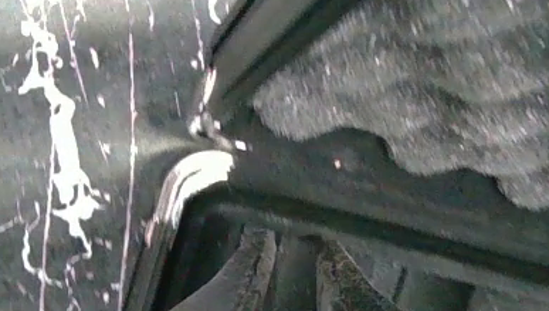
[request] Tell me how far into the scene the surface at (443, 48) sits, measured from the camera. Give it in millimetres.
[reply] 100 mm
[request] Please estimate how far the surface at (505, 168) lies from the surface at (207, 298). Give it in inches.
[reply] 3.3 in
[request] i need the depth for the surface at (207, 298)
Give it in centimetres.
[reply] 10.1 cm
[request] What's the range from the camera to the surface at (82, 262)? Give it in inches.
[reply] 7.0 in
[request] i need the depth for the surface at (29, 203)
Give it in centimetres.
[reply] 17.3 cm
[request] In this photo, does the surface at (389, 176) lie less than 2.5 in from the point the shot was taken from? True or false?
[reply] False
